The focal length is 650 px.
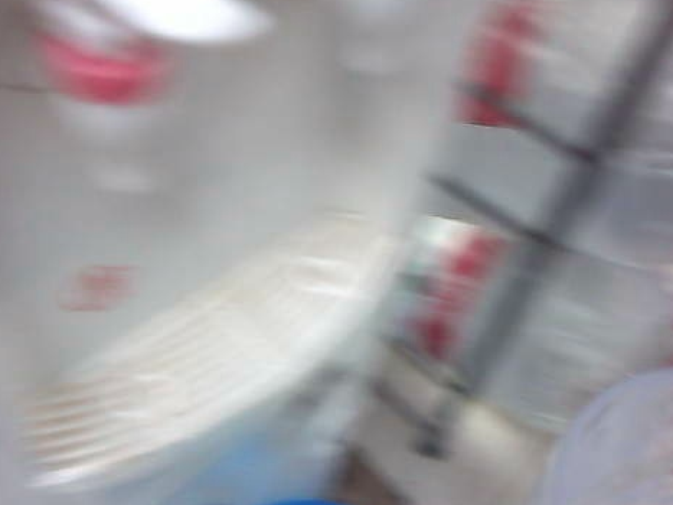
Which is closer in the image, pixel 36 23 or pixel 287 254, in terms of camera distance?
pixel 36 23

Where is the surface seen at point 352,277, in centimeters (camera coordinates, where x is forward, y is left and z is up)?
(37.5, -0.9, -1.5)

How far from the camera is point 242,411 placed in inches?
12.94

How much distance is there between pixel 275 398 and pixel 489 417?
2.379 ft

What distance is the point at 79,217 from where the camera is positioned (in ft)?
0.80

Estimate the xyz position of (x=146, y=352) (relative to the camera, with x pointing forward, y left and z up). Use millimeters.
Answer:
(327, 96, -51)

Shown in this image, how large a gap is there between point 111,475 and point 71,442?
0.03 metres

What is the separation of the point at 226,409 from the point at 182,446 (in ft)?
0.09

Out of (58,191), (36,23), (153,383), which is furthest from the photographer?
(153,383)

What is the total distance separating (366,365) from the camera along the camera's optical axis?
0.54 m

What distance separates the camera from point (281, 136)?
307 mm

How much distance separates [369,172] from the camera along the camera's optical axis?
372mm

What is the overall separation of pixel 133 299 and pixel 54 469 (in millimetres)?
83

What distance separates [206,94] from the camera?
25.3 cm

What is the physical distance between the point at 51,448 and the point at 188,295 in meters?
0.10

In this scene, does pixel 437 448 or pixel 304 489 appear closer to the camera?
pixel 304 489

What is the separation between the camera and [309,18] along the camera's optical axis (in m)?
0.27

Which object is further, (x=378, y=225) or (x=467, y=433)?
(x=467, y=433)

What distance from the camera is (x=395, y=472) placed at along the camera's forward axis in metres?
0.92

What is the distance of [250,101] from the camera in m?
0.27

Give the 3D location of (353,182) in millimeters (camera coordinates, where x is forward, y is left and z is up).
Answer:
(381, -10, 40)

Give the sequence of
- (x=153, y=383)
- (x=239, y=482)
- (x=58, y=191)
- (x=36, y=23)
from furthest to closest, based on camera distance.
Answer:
(x=239, y=482), (x=153, y=383), (x=58, y=191), (x=36, y=23)

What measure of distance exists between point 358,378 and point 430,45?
310mm
